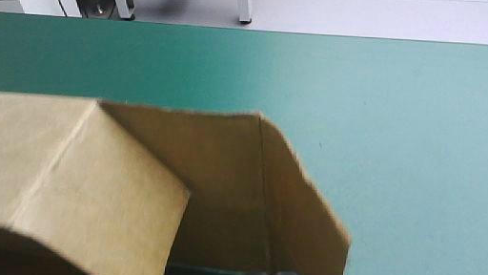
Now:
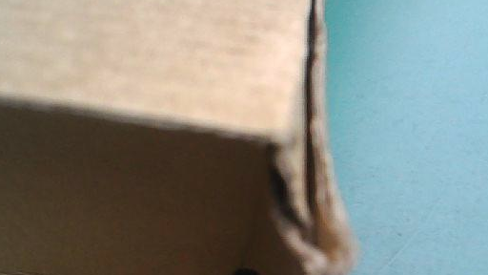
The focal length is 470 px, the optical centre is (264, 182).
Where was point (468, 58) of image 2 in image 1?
[280, 117]
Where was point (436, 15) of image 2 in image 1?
[262, 97]
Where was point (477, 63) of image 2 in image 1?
[285, 119]
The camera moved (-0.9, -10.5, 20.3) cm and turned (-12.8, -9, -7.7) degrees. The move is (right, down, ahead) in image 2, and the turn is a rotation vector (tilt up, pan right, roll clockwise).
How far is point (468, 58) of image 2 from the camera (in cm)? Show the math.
Match in image 1: (280, 117)
Lens distortion: small
Corrected for the turn = (280, 117) rotated by (12.8, 9, 7.7) degrees = (375, 10)
Disparity in x = 375 − 468 = -93 px
Pixels from centre = 375 − 264 = 111 px
Depth = (focal length × move right − pixels from centre × move ahead) ÷ disparity = (470 × (-0.9) − 111 × 20.3) ÷ (-93) = (-423 − 2253.3) ÷ (-93) = -2676.3 ÷ (-93) = 28.8 cm
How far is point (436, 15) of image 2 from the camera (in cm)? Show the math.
Match in image 1: (262, 97)
Lens distortion: small
Corrected for the turn = (262, 97) rotated by (12.8, 9, 7.7) degrees = (359, -14)
Disparity in x = 359 − 436 = -77 px
Pixels from centre = 359 − 264 = 95 px
Depth = (focal length × move right − pixels from centre × move ahead) ÷ disparity = (470 × (-0.9) − 95 × 20.3) ÷ (-77) = (-423 − 1928.5) ÷ (-77) = -2351.5 ÷ (-77) = 30.5 cm
